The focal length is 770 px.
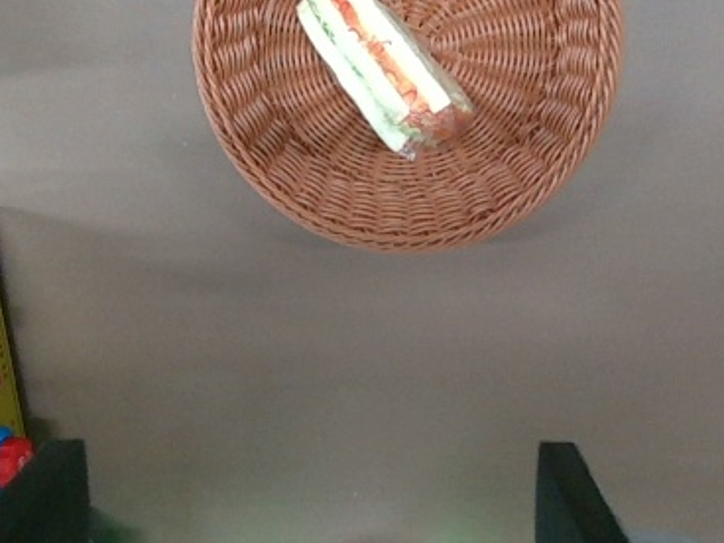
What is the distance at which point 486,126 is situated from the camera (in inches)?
22.36

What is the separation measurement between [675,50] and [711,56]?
2.7cm

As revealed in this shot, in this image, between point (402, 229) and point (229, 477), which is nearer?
point (402, 229)

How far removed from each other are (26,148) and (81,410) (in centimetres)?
24.4

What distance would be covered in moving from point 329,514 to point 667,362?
1.107 feet

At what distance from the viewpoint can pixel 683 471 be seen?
0.694m

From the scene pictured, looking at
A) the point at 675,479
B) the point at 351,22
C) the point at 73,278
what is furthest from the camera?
the point at 675,479

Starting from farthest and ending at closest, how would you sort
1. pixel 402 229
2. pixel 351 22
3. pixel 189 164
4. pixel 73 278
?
pixel 73 278, pixel 189 164, pixel 402 229, pixel 351 22

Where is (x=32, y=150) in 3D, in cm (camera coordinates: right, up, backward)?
(-26.6, 9.8, -61.2)

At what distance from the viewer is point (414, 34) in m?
0.536

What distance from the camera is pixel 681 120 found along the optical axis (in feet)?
1.872

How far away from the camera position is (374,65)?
473 millimetres

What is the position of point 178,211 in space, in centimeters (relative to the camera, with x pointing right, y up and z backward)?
(-15.0, 5.0, -62.5)

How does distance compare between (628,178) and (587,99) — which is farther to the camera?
(628,178)

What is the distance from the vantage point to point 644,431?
680mm

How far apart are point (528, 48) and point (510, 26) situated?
2.1 centimetres

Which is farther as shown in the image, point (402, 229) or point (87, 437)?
point (87, 437)

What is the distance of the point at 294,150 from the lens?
1.899 feet

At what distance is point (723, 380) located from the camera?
65.6 centimetres

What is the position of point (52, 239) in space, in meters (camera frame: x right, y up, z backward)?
(-0.259, 0.028, -0.642)

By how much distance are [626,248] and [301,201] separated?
0.265 meters

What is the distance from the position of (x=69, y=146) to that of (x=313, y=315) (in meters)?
0.242

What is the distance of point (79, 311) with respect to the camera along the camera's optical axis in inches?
26.28
